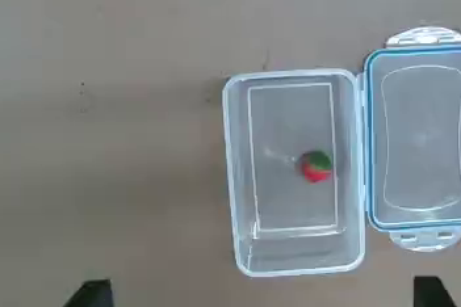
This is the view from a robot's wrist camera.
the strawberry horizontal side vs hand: right
